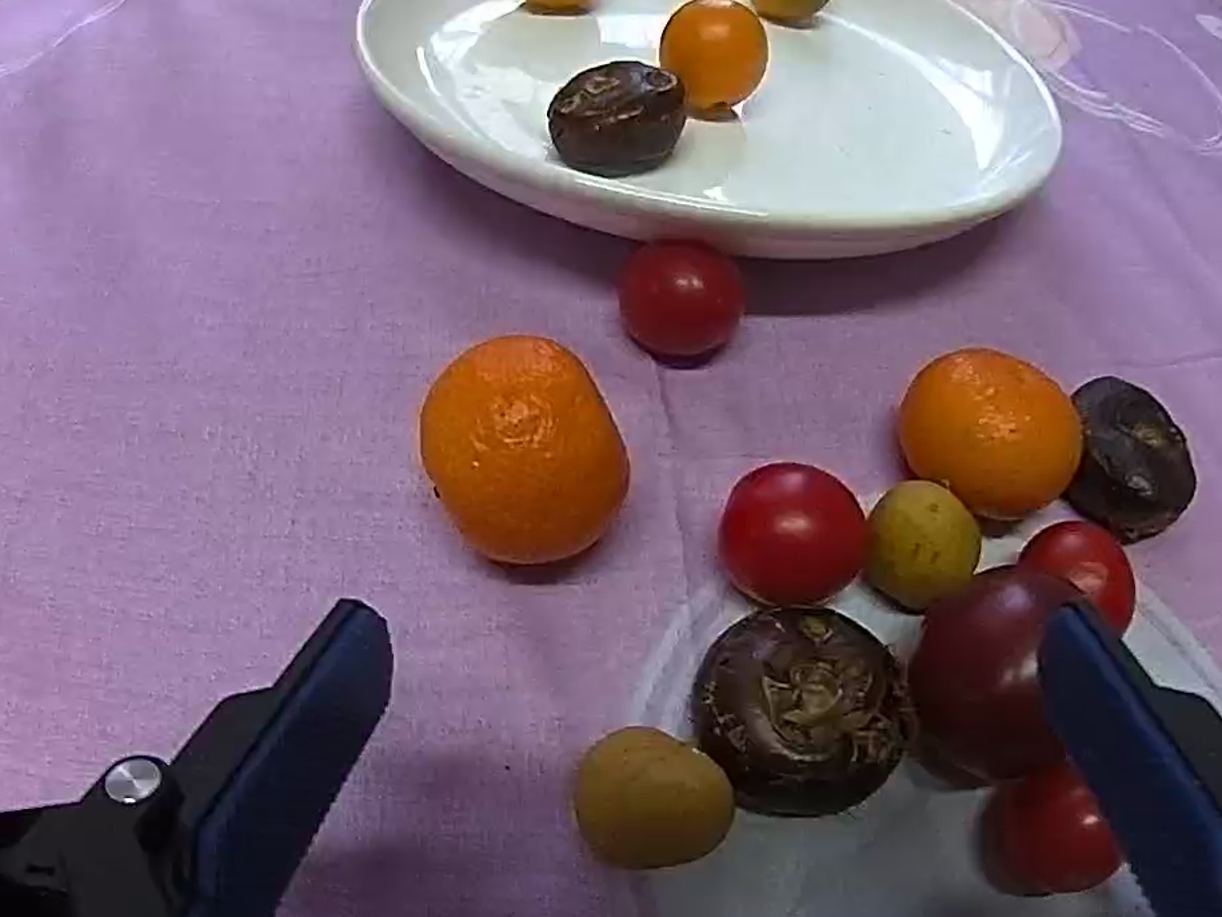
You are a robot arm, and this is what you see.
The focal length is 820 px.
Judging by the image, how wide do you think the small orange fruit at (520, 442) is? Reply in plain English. About 3.6 centimeters, judging by the image.
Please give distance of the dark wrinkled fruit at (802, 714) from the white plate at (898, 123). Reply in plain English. They're about 23.7 centimeters apart.
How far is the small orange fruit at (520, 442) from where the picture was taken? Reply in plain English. Somewhere near 14.5 centimeters.
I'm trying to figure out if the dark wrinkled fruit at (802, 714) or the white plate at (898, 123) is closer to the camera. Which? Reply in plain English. The dark wrinkled fruit is the nearer one.
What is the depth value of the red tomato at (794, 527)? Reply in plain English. Depth: 16.0 centimeters.
